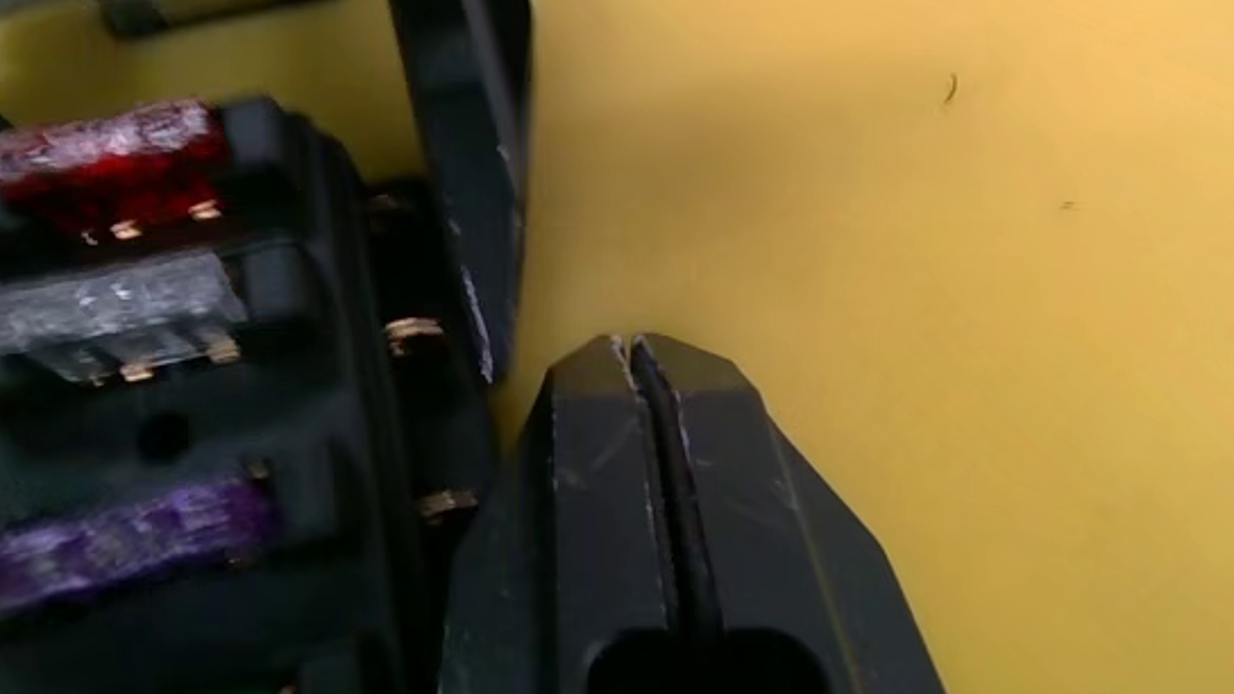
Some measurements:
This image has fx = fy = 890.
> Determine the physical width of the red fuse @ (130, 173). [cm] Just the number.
1.2
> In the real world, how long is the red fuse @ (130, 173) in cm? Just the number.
2.0
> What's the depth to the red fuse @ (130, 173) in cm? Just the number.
8.1
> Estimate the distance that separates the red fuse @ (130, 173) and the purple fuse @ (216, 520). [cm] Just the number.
3.4
